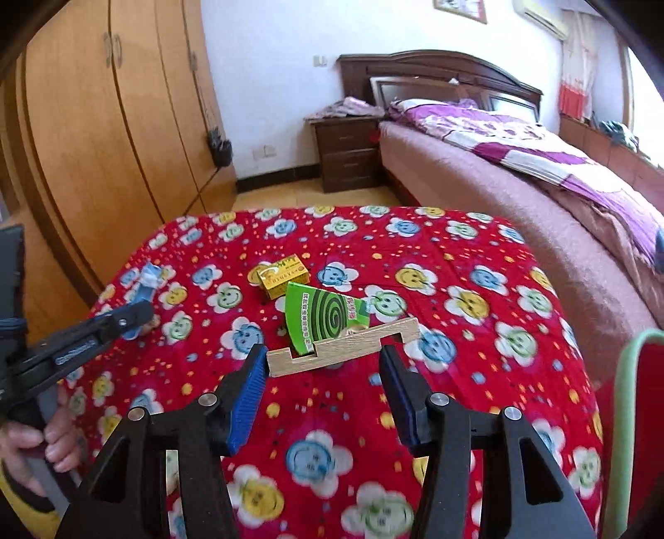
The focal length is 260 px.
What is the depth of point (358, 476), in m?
0.114
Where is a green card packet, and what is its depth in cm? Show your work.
Position in the image: (316, 315)
Endpoints: (286, 323), (349, 296)
Size in pixels = sqrt((349 - 286)^2 + (323 - 296)^2) = 69 px
Actual size ≈ 5.1 cm
Depth = focal length * actual size / size in pixels = 260 * 5.1 / 69 = 19.2 cm
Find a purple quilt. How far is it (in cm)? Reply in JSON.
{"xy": [494, 133], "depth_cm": 106.5}
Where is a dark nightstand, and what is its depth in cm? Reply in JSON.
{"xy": [349, 152], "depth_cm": 150.5}
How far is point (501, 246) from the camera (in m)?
0.240
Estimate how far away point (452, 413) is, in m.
0.066
